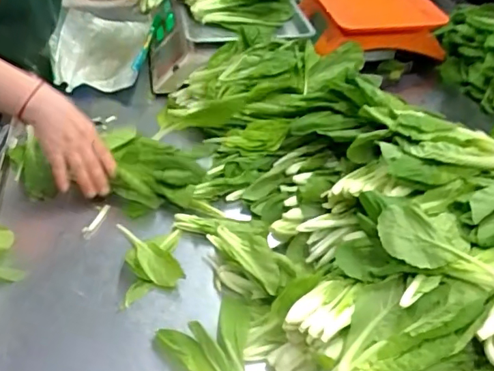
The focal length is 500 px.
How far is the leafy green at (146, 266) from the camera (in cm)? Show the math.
Endpoints: (122, 225), (122, 307)
Real size ~ 10.9 cm
Size in the image = 307 - 225 = 82 px
Depth = focal length * real size / size in the image = 500 * 10.9 / 82 = 66.5 cm
